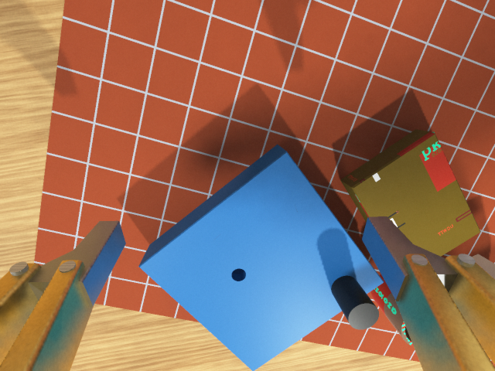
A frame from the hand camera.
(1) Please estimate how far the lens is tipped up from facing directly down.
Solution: about 17 deg
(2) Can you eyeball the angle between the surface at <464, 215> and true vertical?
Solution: about 90 deg
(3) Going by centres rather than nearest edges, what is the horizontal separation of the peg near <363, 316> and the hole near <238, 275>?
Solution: about 2.4 inches
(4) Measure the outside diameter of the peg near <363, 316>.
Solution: about 0.6 inches
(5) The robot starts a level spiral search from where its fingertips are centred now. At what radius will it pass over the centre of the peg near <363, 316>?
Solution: about 3.0 inches
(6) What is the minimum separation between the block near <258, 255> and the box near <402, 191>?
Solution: about 0.5 inches
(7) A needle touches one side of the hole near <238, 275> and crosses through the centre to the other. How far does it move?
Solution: about 0.3 inches
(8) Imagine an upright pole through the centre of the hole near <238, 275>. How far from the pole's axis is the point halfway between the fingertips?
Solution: about 1.5 inches
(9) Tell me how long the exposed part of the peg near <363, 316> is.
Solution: about 0.9 inches
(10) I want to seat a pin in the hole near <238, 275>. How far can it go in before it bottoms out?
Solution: about 0.3 inches
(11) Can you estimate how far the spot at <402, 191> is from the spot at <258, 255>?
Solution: about 3.4 inches
